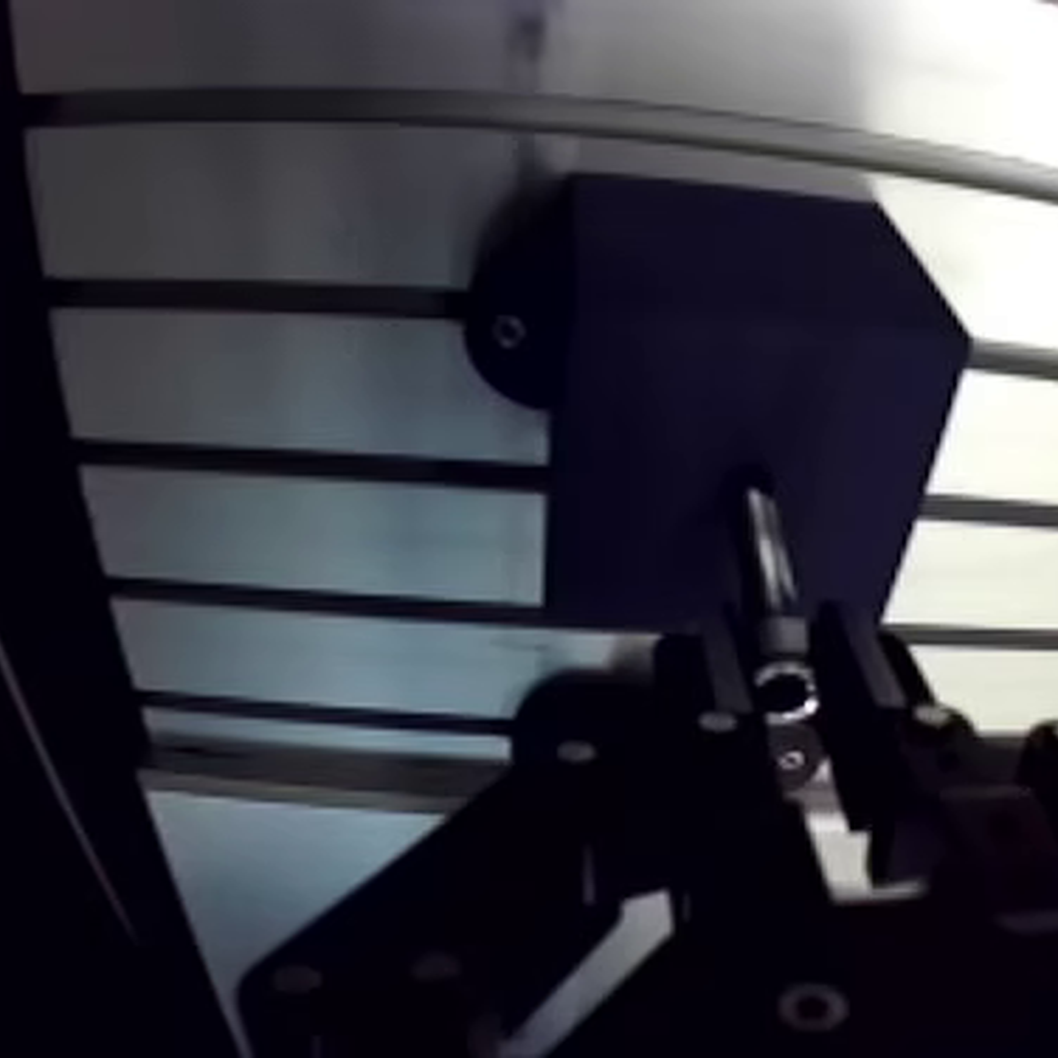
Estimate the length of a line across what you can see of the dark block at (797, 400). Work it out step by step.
Actual span ~ 7.5 cm
Endpoints: (554, 402), (953, 399)
Span in the image = sqrt((953 - 554)**2 + (402 - 399)**2) = 399 px
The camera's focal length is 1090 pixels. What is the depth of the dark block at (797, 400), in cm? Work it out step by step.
Distance = focal length * actual span / span in the image = 1090 * 7.5 / 399 = 20.5 cm
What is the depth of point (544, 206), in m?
0.24
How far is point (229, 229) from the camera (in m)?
0.24
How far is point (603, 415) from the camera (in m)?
0.20
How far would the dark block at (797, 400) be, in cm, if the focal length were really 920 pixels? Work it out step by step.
Distance = focal length * actual span / span in the image = 920 * 7.5 / 399 = 17.3 cm
